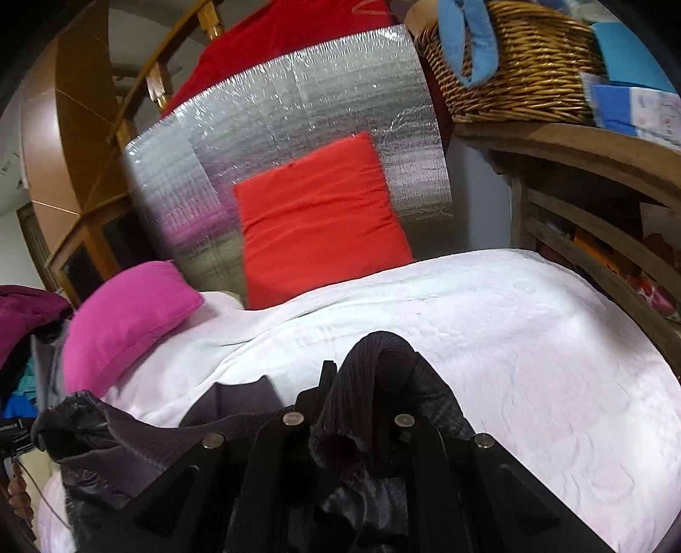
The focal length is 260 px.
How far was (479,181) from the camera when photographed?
0.681 m

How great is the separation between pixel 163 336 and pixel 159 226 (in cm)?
52.2

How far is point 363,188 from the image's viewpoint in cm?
57.5

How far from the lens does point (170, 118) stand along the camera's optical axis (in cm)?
50.7

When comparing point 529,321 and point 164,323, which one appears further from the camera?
point 164,323

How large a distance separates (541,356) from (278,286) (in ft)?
1.671

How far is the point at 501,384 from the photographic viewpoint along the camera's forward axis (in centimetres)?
24.0

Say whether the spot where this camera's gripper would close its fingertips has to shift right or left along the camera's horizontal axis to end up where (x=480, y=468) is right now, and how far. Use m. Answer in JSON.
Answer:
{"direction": "right", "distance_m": 0.037}

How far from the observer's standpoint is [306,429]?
78 millimetres

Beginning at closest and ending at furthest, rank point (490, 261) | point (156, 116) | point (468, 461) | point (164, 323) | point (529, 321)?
point (468, 461)
point (529, 321)
point (164, 323)
point (490, 261)
point (156, 116)

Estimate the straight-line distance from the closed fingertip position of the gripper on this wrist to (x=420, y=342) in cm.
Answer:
22.7

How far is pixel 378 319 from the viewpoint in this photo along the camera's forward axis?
15.55 inches

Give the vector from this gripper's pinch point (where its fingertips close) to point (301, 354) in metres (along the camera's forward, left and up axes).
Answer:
(0.251, 0.065, -0.047)

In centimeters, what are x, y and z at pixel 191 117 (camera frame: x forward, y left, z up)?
(52.2, 44.3, 52.5)

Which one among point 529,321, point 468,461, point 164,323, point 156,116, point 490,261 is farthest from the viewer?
point 156,116

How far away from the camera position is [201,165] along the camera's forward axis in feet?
2.038

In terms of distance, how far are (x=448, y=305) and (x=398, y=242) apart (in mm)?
239

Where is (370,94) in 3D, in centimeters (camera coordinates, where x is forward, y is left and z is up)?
(52.5, -6.9, 53.2)

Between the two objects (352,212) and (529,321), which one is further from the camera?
(352,212)

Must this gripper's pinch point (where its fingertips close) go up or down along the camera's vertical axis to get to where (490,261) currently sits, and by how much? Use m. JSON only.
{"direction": "up", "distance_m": 0.106}

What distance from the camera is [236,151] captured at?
0.611 metres

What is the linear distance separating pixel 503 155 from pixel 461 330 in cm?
63.0

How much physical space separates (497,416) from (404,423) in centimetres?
20.9

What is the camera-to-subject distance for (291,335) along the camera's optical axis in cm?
42.5

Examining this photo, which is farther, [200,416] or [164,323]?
[164,323]

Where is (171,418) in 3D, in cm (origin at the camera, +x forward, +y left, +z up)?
(34.3, 29.8, -20.8)

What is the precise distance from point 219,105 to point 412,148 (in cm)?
55.6
